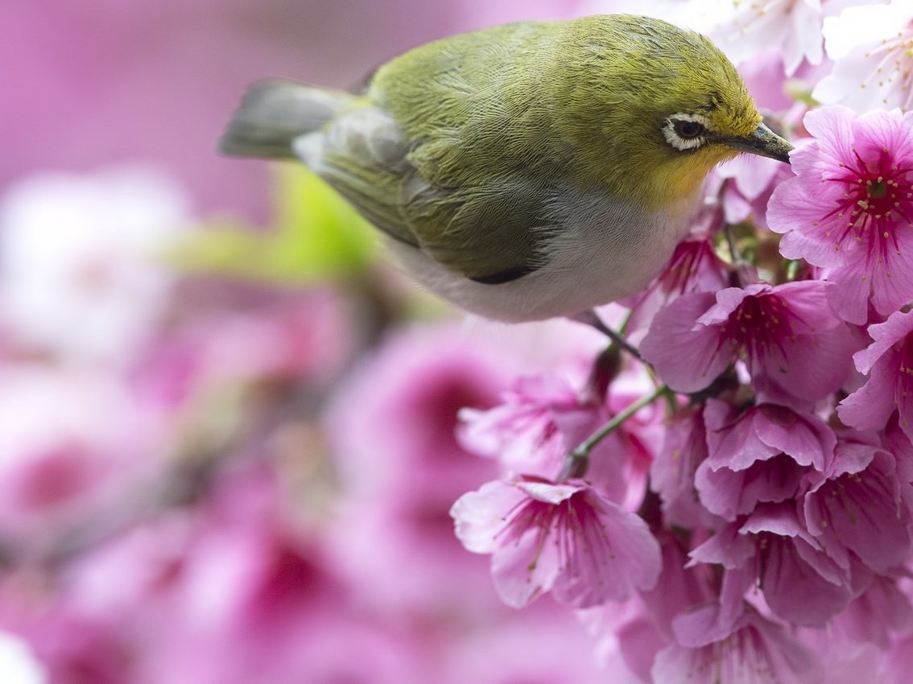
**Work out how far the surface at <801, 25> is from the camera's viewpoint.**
~0.278 m.

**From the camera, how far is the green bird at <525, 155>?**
~0.306 m.

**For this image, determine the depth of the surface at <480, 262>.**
~0.312 m.

